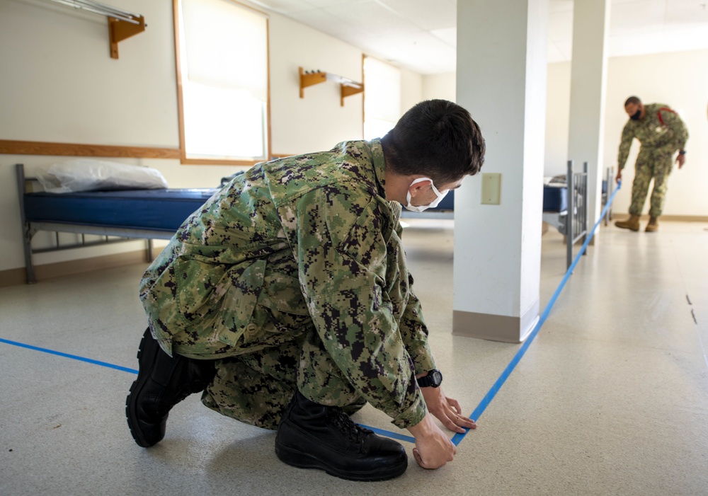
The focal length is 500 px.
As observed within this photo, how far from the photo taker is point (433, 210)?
370cm

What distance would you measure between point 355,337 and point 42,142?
3.03 metres

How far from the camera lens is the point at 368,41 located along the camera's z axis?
6.12 metres

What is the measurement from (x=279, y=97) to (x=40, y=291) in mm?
3035

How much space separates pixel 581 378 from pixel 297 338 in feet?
3.26

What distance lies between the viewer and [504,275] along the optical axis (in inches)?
76.9

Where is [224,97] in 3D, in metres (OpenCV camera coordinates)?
(-1.18, -1.37, 4.59)

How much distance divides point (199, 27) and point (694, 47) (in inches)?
249

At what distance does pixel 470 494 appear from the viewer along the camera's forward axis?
1024 mm

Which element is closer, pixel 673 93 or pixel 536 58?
pixel 536 58

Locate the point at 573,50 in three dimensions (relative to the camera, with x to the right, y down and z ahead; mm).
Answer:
(2033, -1827, 4656)

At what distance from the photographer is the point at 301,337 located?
1184mm

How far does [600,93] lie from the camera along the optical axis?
4539 millimetres

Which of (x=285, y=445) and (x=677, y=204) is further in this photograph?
(x=677, y=204)

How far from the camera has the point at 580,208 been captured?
405cm

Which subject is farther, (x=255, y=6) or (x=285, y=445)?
(x=255, y=6)

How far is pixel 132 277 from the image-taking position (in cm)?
328

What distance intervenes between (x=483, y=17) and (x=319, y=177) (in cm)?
129

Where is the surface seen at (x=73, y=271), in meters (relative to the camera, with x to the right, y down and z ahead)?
(-1.91, 0.16, 3.43)

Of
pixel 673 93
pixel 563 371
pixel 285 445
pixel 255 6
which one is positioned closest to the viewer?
pixel 285 445

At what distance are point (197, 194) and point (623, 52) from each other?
653cm

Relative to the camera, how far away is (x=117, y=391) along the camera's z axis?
153 cm

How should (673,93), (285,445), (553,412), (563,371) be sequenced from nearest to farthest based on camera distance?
(285,445)
(553,412)
(563,371)
(673,93)
